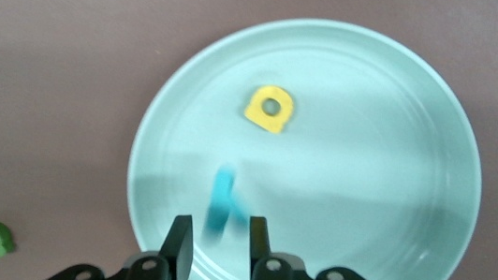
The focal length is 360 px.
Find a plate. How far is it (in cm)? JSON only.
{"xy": [365, 185], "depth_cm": 22.2}
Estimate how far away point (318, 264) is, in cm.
23.2
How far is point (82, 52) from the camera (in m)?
0.22
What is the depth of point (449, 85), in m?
0.21
